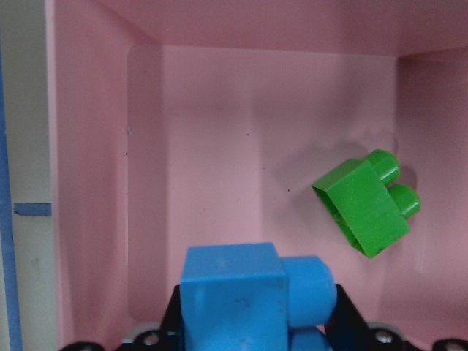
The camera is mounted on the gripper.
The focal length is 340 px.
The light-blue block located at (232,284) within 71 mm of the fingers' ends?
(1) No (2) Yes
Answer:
2
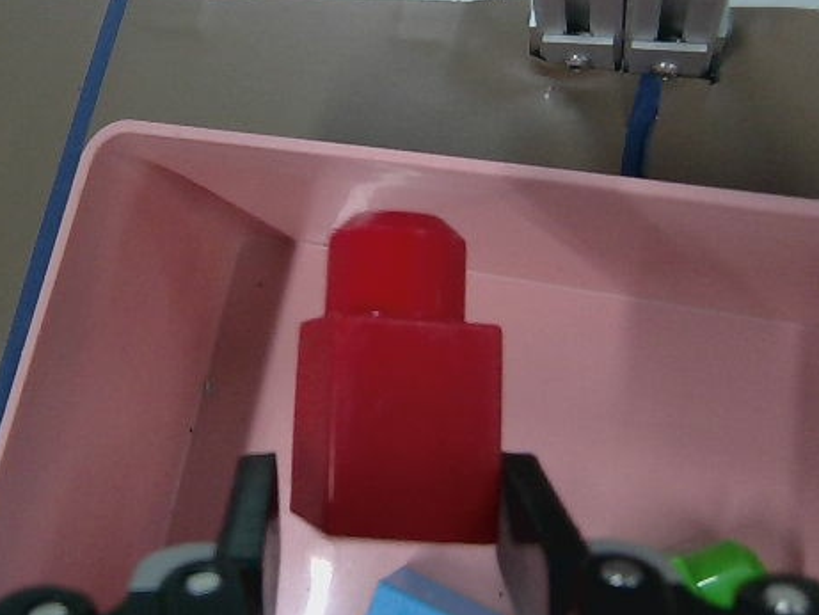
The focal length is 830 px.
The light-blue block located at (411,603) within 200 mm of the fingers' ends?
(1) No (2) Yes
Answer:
2
